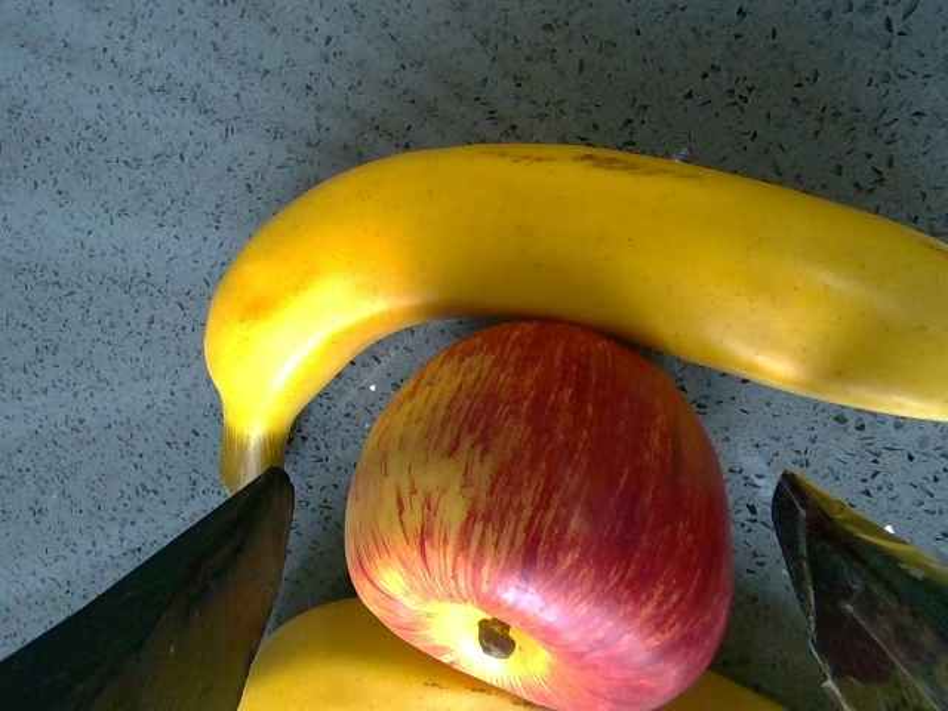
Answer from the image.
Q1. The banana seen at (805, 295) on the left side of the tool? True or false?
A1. False

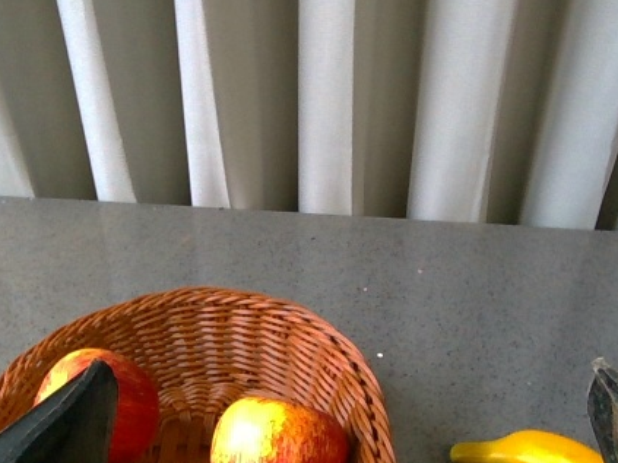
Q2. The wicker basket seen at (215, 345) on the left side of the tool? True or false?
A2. True

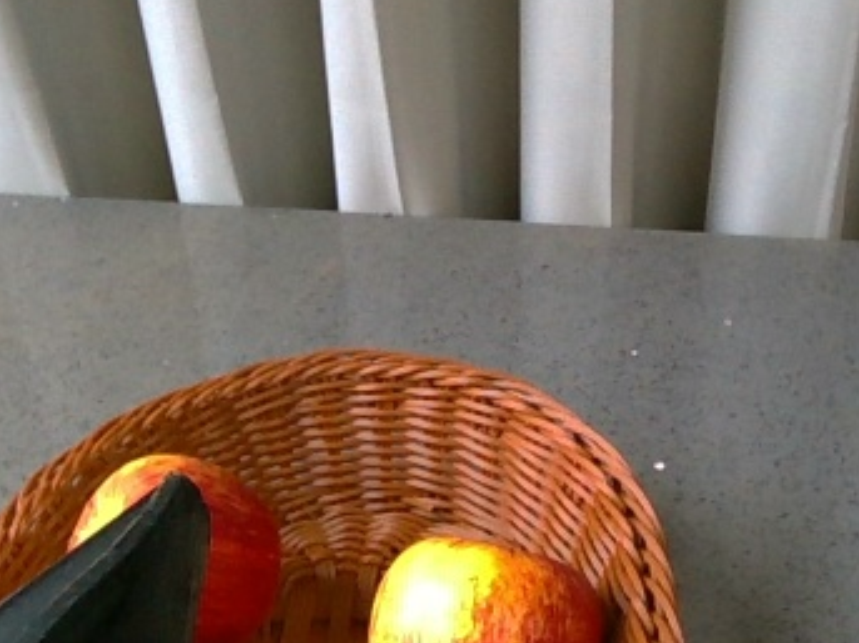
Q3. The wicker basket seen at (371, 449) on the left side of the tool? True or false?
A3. True

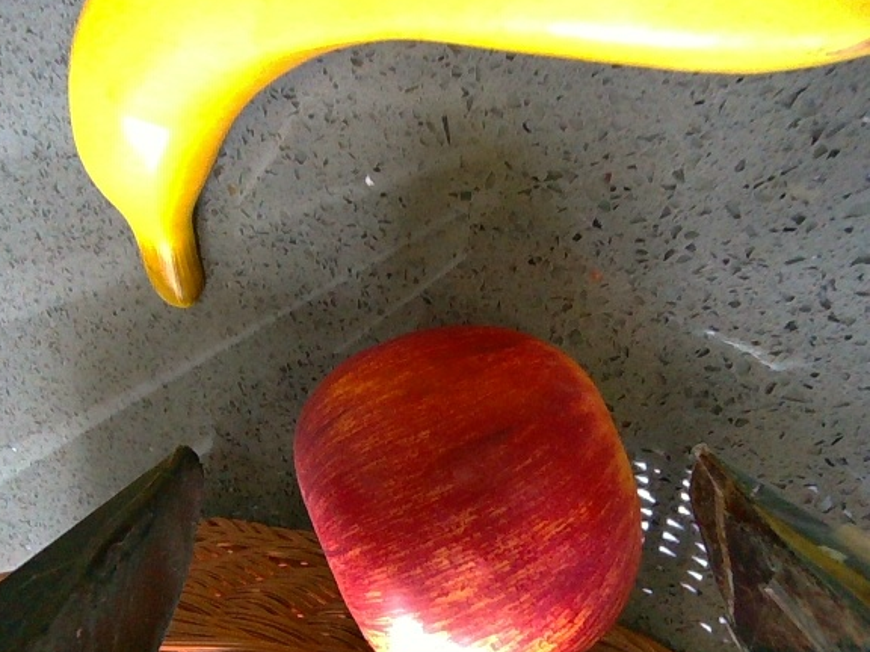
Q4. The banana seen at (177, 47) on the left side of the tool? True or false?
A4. True

